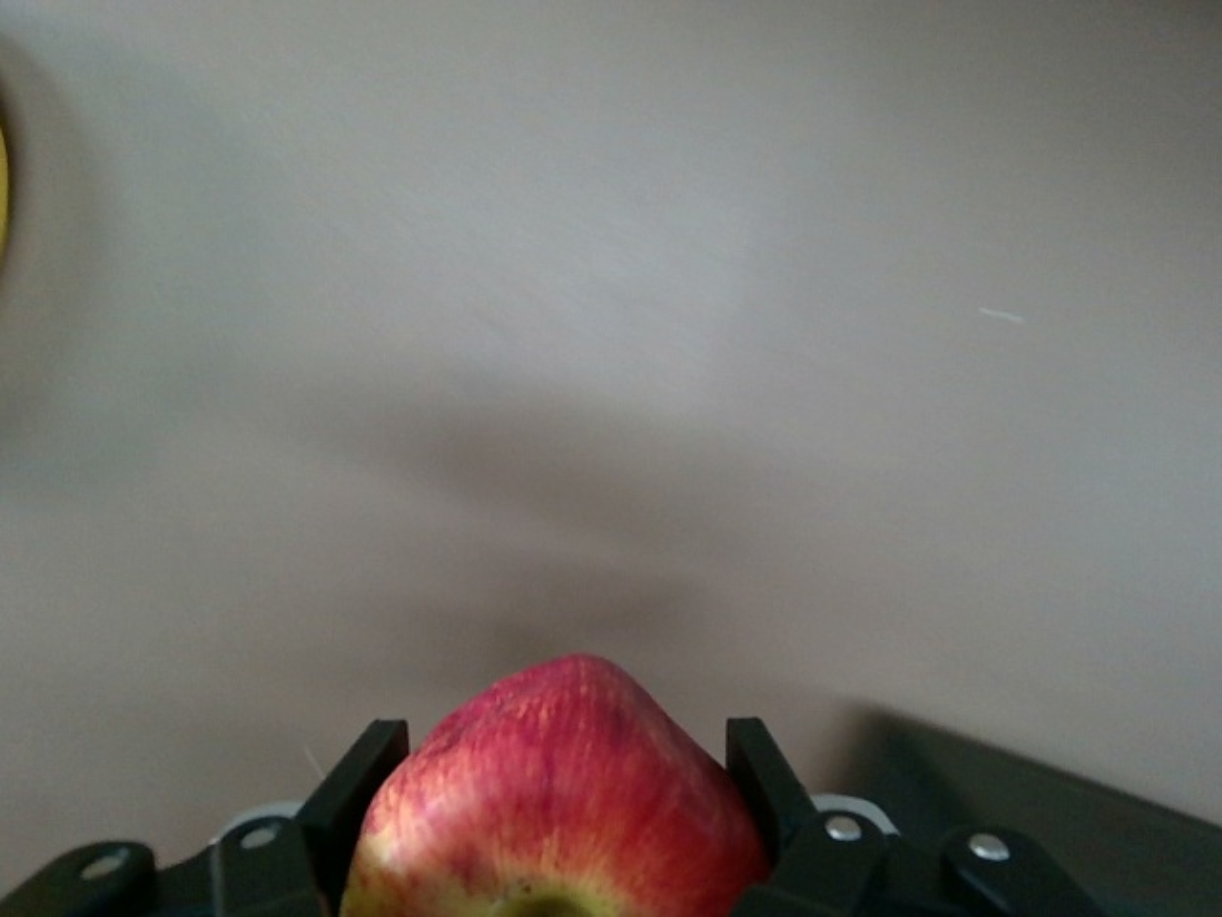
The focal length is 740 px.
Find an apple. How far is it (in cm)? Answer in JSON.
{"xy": [558, 797], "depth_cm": 10.6}
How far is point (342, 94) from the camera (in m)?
0.272
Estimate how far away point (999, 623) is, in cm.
31.8
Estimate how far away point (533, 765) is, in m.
0.109
